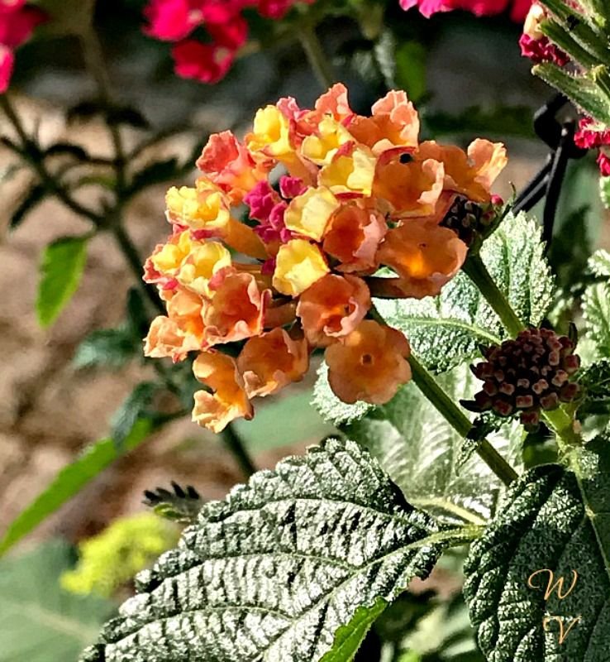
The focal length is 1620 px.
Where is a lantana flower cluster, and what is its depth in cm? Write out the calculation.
Pixel: (311, 247)
Edge pixels: (174, 359), (487, 141)
Apparent size = √((487 − 174)² + (359 − 141)²) = 381 px
Actual size ≈ 3.9 cm
Depth = focal length × actual size ÷ apparent size = 1620 × 3.9 ÷ 381 = 16.6 cm
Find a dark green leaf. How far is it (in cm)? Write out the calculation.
Pixel: (466, 305)
Edge pixels: (413, 347), (542, 251)
Apparent size = √((542 − 413)² + (347 − 251)²) = 161 px
Actual size ≈ 1.8 cm
Depth = focal length × actual size ÷ apparent size = 1620 × 1.8 ÷ 161 = 18.1 cm
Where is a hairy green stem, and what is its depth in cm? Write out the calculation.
Pixel: (459, 420)
Edge pixels: (408, 359), (511, 482)
Apparent size = √((511 − 408)² + (482 − 359)²) = 160 px
Actual size ≈ 1.8 cm
Depth = focal length × actual size ÷ apparent size = 1620 × 1.8 ÷ 160 = 18.2 cm
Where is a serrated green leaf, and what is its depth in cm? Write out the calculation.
Pixel: (434, 452)
Edge pixels: (376, 407), (495, 503)
Apparent size = √((495 − 376)² + (503 − 407)²) = 153 px
Actual size ≈ 2.0 cm
Depth = focal length × actual size ÷ apparent size = 1620 × 2.0 ÷ 153 = 21.2 cm
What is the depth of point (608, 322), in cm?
19.2
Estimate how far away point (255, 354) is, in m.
0.165
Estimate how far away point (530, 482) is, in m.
0.169
